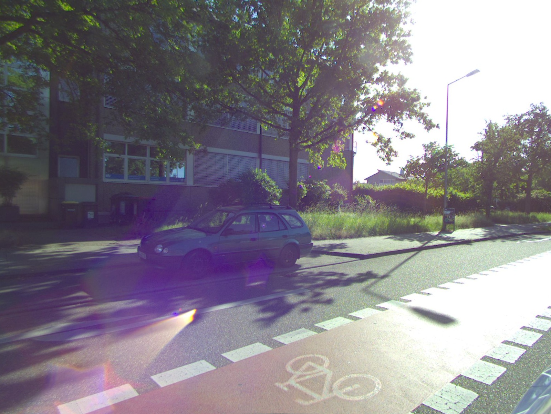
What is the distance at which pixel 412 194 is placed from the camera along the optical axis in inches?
1038

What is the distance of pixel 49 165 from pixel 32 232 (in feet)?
20.4

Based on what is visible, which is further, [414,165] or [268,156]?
[268,156]

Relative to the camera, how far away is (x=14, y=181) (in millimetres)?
13763

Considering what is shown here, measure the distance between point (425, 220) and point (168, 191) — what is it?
15.5 m

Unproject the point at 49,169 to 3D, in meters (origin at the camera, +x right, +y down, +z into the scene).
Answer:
(-11.02, -1.78, 16.77)

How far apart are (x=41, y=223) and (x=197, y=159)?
380 inches

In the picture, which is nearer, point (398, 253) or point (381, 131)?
point (398, 253)

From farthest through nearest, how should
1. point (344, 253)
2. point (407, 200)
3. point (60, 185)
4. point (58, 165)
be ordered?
point (407, 200) > point (58, 165) > point (60, 185) > point (344, 253)

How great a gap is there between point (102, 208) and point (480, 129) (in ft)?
99.9

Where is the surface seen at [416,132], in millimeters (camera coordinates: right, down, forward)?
(6221, -3154, 14935)

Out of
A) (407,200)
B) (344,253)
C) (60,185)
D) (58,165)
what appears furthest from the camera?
(407,200)

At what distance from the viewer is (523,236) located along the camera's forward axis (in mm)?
17743

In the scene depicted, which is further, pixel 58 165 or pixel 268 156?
pixel 268 156

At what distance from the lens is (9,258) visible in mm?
7507

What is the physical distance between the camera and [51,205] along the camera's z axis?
15331 millimetres

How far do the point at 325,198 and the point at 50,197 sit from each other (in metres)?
19.7

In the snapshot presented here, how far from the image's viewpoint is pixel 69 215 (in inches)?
529

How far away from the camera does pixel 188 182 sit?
69.3ft

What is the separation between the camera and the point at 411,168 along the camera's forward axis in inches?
899

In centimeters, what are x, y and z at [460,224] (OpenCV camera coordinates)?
(1154, 106, 2123)

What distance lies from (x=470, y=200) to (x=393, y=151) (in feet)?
68.5

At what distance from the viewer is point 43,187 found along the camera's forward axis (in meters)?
16.2
